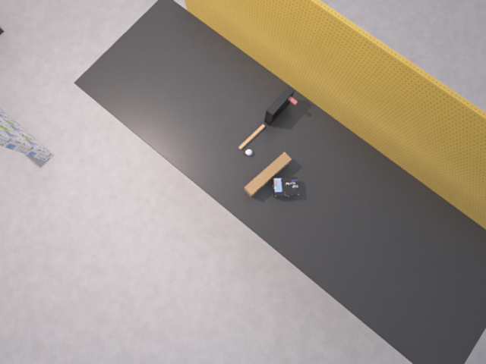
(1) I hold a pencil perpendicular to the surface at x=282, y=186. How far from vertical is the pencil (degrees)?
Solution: 0
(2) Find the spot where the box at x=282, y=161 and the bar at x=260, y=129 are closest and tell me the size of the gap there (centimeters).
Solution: 14.2
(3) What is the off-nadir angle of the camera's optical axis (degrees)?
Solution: 10
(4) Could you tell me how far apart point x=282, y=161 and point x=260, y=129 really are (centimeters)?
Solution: 18.9
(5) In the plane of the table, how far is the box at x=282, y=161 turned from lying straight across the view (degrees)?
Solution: 42
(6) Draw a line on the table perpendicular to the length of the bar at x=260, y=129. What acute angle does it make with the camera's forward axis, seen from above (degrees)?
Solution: 44
